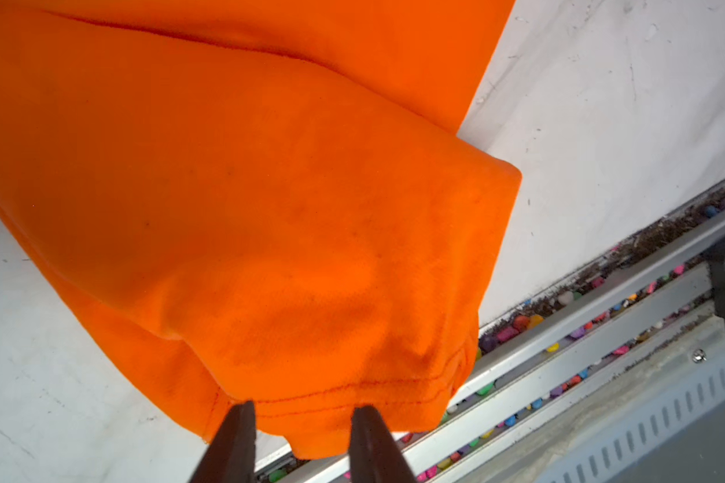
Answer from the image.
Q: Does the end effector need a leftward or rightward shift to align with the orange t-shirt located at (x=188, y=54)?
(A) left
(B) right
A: A
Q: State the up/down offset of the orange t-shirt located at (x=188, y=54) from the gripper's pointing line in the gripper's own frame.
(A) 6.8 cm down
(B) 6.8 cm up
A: B
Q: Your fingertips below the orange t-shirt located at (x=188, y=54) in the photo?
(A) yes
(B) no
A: A
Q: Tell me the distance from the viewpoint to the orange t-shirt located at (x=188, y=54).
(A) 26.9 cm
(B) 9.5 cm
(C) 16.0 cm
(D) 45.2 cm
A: C
